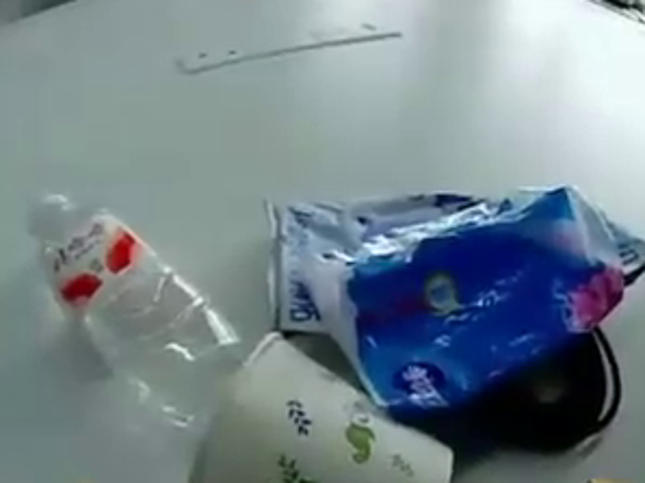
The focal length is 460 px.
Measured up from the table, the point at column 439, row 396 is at 4.8 cm.
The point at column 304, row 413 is 6.0 cm above the table.
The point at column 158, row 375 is 0.0 cm above the table.
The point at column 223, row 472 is 5.4 cm above the table.
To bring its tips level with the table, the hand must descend 7.2 cm.
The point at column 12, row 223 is 0.0 cm above the table.
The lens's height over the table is 20.1 cm.
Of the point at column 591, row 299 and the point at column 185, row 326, the point at column 185, row 326 is lower.
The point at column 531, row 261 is 6.4 cm above the table.
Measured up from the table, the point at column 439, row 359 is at 4.9 cm.
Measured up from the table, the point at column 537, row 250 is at 6.7 cm.
